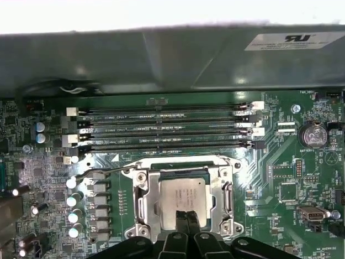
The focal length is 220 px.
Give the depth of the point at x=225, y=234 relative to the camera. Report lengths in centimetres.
18.3 cm.
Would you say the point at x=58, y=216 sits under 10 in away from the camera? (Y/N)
Y.
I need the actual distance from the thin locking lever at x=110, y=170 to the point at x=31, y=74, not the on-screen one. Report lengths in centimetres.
9.3 cm.
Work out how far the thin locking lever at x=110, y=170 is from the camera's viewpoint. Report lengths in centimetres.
18.1 cm.
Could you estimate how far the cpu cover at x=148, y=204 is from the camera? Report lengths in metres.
0.171 m.
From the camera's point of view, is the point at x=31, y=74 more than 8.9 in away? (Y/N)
N.
